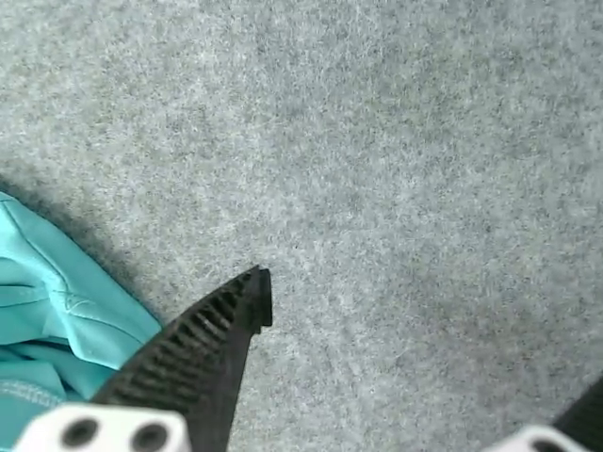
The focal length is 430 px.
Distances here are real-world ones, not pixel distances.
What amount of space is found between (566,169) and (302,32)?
0.400ft

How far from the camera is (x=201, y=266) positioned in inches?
7.80

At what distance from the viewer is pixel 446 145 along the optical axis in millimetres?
179

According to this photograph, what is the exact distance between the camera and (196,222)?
193 mm

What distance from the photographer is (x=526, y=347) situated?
19.8 cm

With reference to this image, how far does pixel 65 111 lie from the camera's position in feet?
0.608

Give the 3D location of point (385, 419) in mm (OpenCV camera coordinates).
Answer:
(44, 98, 212)

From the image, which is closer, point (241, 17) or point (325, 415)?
point (241, 17)

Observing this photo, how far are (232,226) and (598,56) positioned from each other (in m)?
0.164

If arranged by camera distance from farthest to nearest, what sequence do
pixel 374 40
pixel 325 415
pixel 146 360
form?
pixel 325 415 > pixel 374 40 > pixel 146 360

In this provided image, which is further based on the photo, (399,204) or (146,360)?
(399,204)

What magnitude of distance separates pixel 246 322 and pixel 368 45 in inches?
4.73

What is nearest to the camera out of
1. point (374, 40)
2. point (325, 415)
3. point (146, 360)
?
point (146, 360)

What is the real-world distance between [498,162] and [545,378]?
0.346ft

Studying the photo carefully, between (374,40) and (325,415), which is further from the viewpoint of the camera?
(325,415)

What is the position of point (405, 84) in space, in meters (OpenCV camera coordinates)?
(0.044, -0.055, 0.174)

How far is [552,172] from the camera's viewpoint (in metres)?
0.178

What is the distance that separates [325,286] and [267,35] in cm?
11.1

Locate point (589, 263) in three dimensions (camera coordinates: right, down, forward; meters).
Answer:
(0.128, 0.019, 0.187)

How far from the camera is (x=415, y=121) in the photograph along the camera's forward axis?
0.177 meters

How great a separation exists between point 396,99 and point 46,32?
148mm

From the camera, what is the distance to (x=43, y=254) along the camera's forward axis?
17.9 cm

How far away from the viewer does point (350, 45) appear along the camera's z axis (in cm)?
17.2
